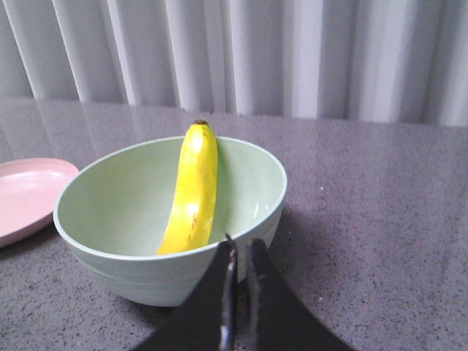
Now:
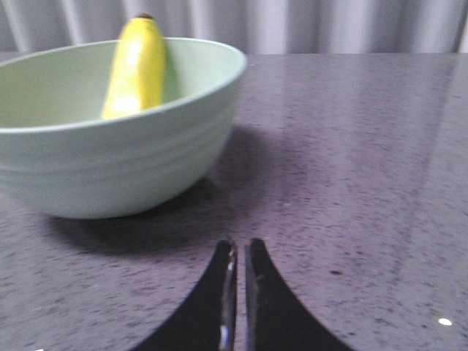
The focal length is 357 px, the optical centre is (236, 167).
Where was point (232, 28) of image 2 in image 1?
[270, 91]
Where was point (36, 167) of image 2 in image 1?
[135, 281]
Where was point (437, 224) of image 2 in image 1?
[449, 331]
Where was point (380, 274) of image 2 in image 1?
out of view
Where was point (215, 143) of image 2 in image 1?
hidden
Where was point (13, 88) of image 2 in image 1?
[98, 181]
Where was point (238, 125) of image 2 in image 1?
hidden
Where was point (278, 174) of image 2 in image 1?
[312, 264]
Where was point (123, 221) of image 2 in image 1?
hidden
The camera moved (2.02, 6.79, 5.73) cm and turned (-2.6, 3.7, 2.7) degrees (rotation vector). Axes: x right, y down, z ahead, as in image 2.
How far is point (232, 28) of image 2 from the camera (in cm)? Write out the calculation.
In image 1: (270, 91)
Lens distortion: small
Without the rotation = (270, 91) rotated by (2.6, -3.7, -2.7) degrees = (243, 73)
Shift in y = 73 - 28 = 45 px
Pixels from centre = 73 - 167 = -94 px
Depth = (focal length × move down - pixels from centre × move ahead) / shift = (357 × 6.79 - (-94) × 5.73) / 45 = (2424.03 - (-538.62)) / 45 = 2962.65 / 45 = 65.8 cm
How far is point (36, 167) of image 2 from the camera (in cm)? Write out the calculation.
In image 1: (135, 281)
Lens distortion: small
Without the rotation = (135, 281) rotated by (2.6, -3.7, -2.7) degrees = (116, 271)
Shift in y = 271 - 167 = 104 px
Pixels from centre = 271 - 167 = 104 px
Depth = (focal length × move down - pixels from centre × move ahead) / shift = (357 × 6.79 - 104 × 5.73) / 104 = (2424.03 - 595.92) / 104 = 1828.11 / 104 = 17.6 cm
